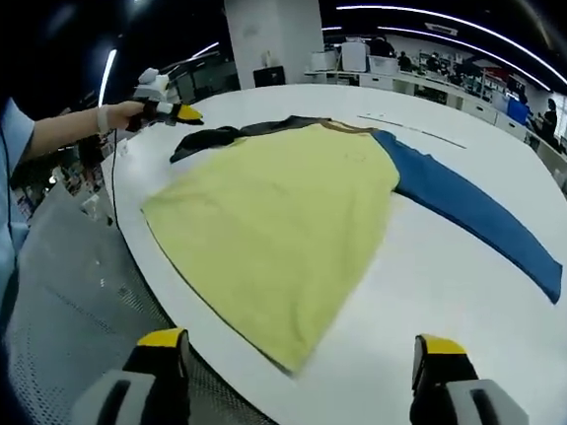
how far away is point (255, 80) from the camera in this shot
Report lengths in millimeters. 2425 mm
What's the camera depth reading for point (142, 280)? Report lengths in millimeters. 210 mm
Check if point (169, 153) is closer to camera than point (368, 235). no
